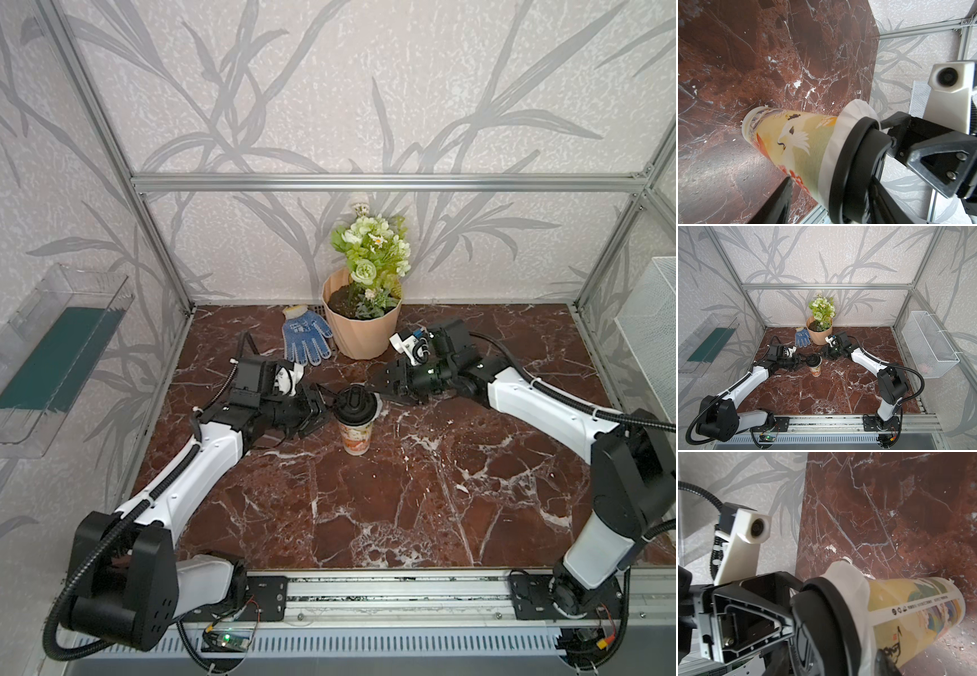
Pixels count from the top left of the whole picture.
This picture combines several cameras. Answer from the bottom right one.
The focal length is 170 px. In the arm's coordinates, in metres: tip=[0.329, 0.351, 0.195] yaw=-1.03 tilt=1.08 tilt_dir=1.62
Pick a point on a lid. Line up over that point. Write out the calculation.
Lid: pixel (823, 642)
Going straight down, the gripper lands at: (880, 638)
Offset right in the picture ≈ -0.007 m
Offset up in the picture ≈ 0.004 m
Picture right, in the arm's axes = (cos(yaw), sin(yaw)) = (cos(-1.03), sin(-1.03)) = (0.515, -0.857)
Picture up, in the arm's axes = (-sin(yaw), cos(yaw)) = (0.857, 0.515)
Move = offset right × picture right + offset up × picture up = -0.007 × (0.515, -0.857) + 0.004 × (0.857, 0.515) = (0.000, 0.008) m
Target = tip + move = (0.329, 0.351) + (0.000, 0.008) = (0.329, 0.359) m
Distance to move = √(0.000² + 0.008²) = 0.008 m
Lined up to begin with (within 0.02 m)? 0.008 < 0.02, so yes
